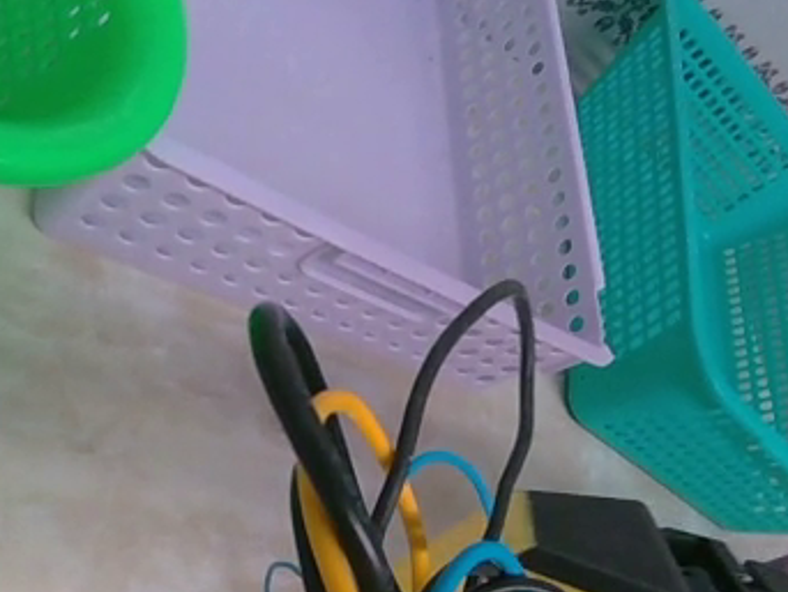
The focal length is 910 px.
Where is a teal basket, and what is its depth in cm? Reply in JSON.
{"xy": [733, 443], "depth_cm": 48.5}
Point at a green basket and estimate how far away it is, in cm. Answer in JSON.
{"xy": [42, 77], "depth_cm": 27.6}
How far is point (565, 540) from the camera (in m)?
0.199
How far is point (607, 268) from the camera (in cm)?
54.4
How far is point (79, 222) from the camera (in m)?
0.315
